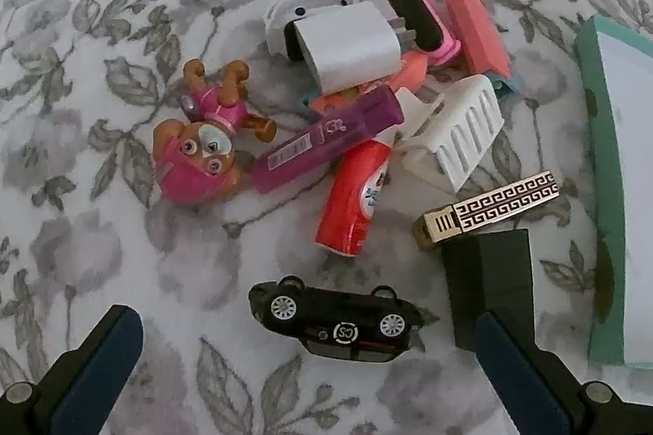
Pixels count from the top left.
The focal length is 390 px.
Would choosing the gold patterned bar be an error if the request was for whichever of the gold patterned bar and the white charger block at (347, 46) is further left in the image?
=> yes
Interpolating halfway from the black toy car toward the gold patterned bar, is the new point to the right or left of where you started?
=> right
